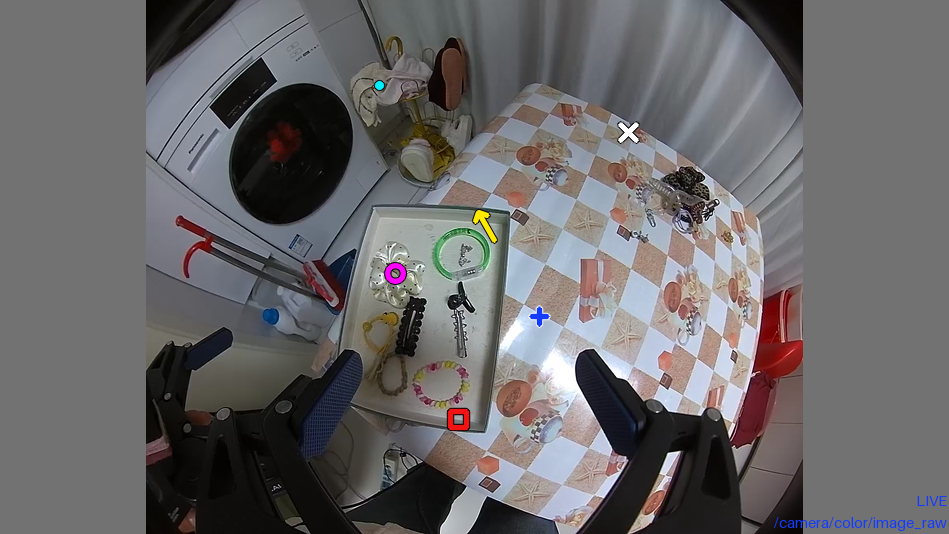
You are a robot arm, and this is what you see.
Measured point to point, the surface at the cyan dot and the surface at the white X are 76.7 centimeters apart.
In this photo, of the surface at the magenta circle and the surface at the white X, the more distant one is the surface at the white X.
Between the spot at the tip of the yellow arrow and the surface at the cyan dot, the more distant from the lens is the surface at the cyan dot.
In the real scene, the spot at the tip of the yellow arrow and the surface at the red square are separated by 28.6 centimeters, point to point.
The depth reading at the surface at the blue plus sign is 33.2 centimeters.
